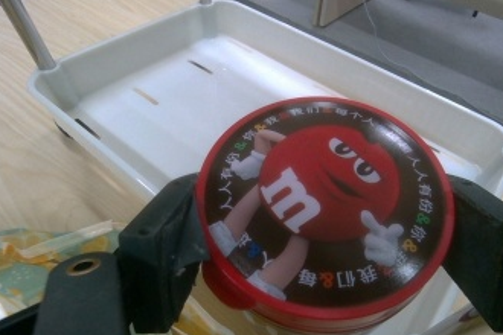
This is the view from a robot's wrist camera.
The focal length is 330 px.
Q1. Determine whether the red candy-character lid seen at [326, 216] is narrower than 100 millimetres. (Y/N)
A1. Y

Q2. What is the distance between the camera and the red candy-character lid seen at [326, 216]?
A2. ~77 millimetres

